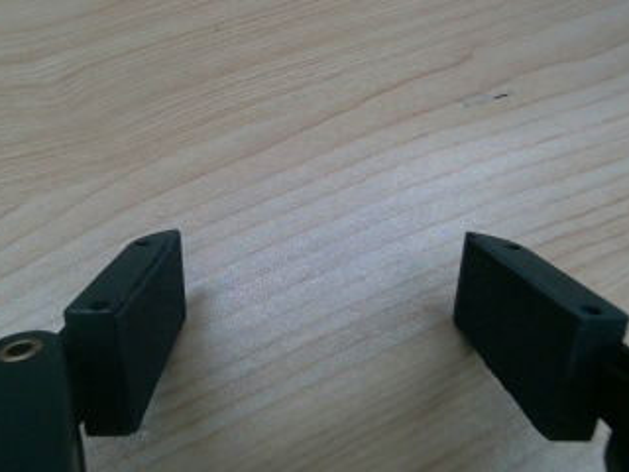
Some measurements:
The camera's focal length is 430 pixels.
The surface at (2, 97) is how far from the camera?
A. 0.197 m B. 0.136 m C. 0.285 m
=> B.
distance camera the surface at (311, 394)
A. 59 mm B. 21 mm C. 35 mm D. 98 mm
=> D.
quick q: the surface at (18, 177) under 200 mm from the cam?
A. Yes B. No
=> A.
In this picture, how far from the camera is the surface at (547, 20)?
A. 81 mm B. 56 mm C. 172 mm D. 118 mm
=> C.
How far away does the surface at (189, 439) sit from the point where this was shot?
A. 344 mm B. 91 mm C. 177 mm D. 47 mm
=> B.
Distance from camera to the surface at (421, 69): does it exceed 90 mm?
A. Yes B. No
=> A.
